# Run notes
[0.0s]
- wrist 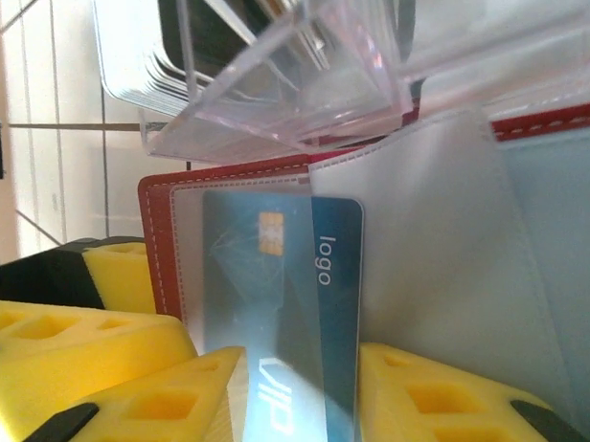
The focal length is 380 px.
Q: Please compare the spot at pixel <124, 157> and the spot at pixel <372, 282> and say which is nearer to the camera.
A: spot at pixel <372, 282>
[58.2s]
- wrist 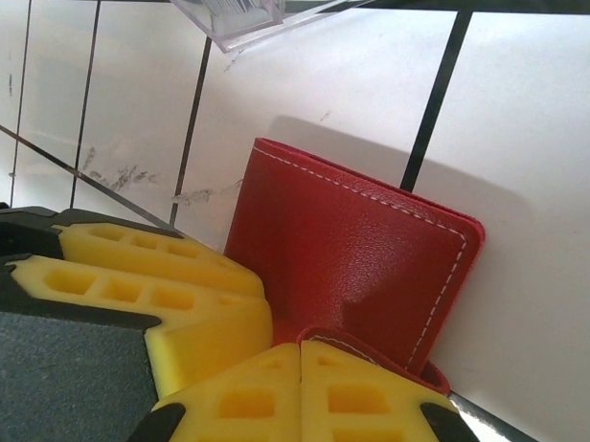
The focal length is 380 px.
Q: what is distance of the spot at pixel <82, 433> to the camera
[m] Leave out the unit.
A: 0.079
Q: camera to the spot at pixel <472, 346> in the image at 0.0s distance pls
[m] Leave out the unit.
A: 0.080
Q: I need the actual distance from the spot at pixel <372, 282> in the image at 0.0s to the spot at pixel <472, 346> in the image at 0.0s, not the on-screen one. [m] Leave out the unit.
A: 0.025
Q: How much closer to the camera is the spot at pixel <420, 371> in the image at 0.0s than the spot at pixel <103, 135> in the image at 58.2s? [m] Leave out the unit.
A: 0.139
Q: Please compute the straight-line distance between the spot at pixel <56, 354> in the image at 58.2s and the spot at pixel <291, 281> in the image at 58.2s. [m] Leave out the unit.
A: 0.064
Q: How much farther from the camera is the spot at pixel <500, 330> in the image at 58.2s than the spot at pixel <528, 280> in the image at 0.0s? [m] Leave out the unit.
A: 0.022
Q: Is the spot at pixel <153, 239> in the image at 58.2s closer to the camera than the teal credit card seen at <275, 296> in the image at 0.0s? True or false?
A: False
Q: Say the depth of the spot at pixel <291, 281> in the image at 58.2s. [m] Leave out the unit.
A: 0.117
